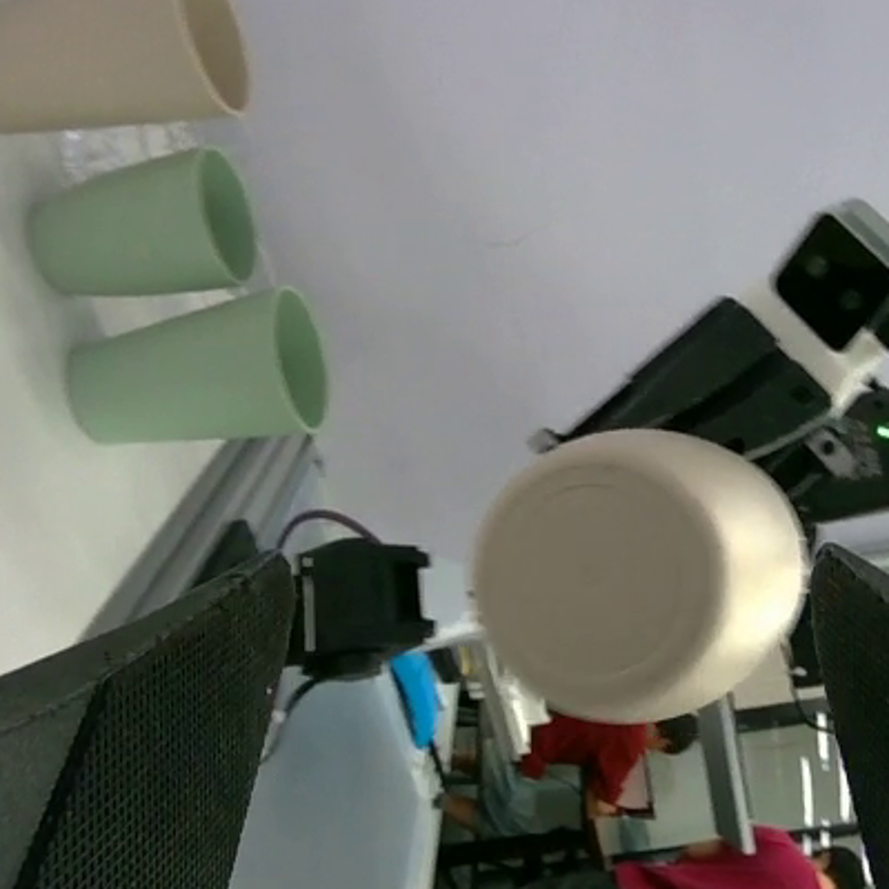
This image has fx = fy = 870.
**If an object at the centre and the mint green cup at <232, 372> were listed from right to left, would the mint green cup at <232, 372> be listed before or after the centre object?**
after

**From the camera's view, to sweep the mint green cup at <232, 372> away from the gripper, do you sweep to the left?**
yes

